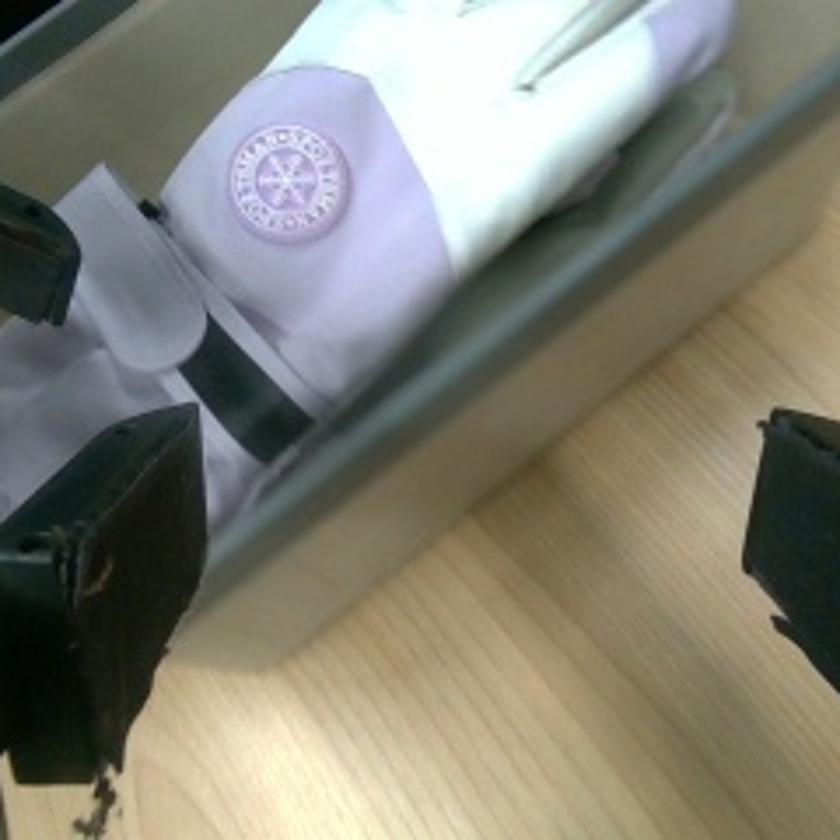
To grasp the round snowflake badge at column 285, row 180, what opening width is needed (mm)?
29 mm.
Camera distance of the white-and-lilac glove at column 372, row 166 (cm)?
19.0 cm.
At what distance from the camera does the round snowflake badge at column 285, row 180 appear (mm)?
189 mm.
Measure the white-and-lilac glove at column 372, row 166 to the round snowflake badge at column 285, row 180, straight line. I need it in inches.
0.9 in.
